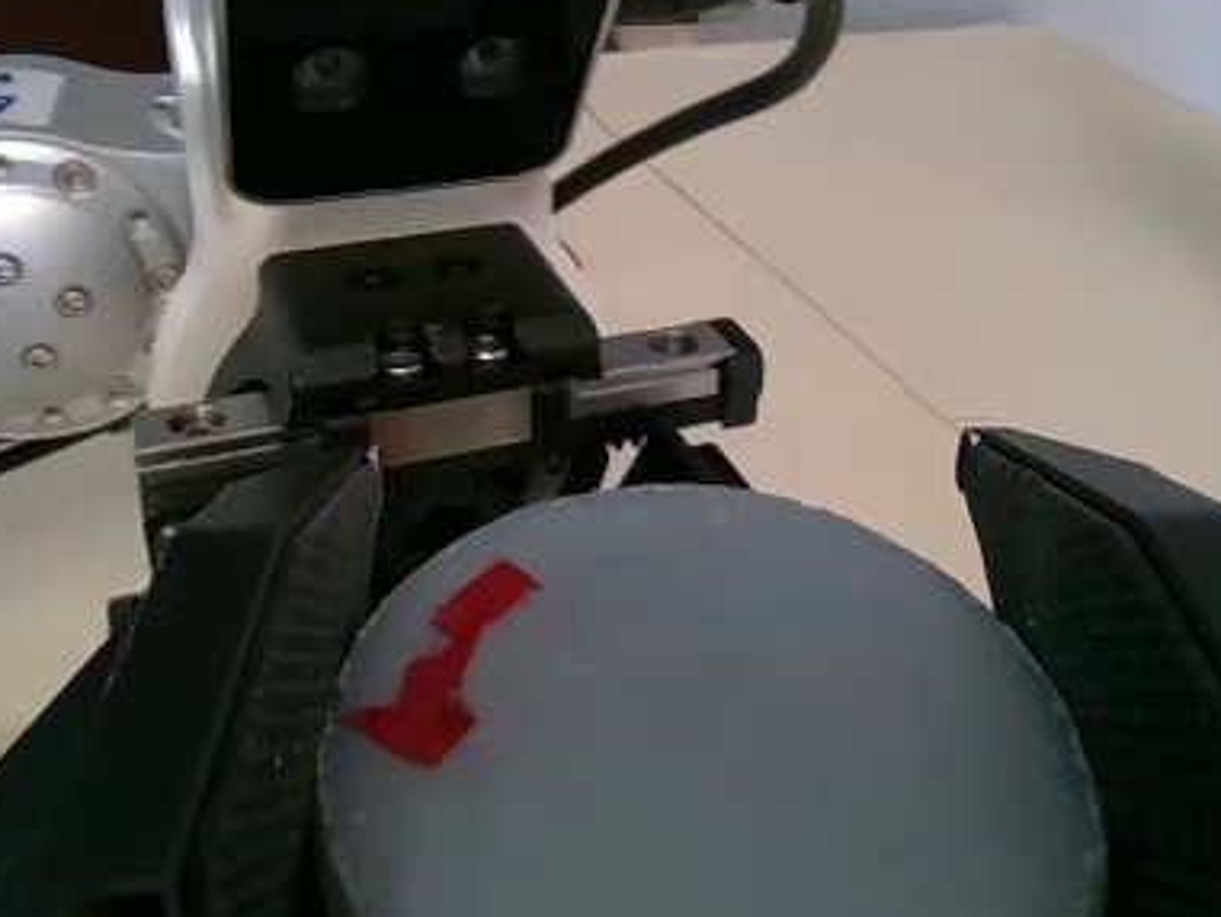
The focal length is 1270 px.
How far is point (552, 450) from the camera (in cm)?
15.4
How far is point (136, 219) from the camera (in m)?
0.22
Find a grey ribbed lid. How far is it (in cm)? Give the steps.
Location: (697, 816)
Edge pixels: (322, 812), (1097, 812)
Size in pixels = 1097 − 322 = 775 px
True size ≈ 4.6 cm
Depth = focal length × true size ÷ size in pixels = 1270 × 4.6 ÷ 775 = 7.5 cm
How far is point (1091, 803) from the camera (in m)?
0.07
